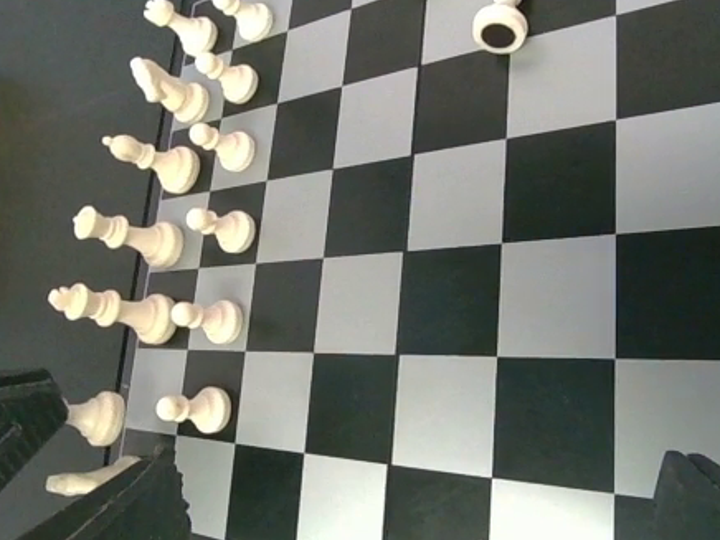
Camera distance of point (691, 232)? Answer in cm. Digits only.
14.9

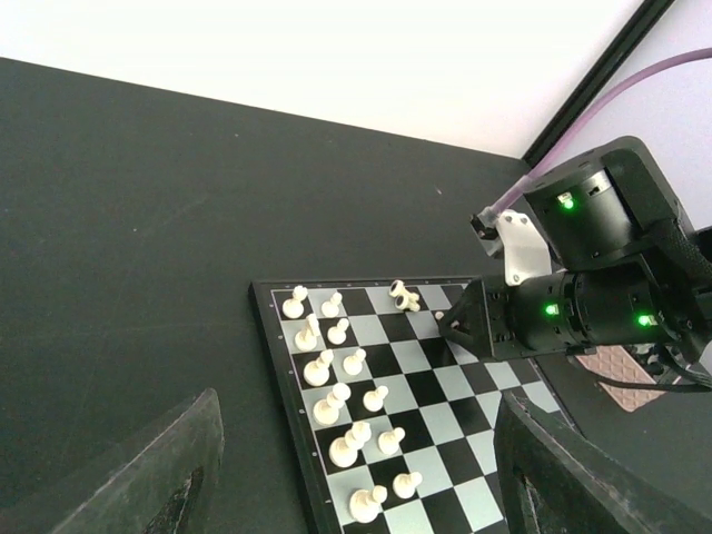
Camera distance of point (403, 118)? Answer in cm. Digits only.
76.0

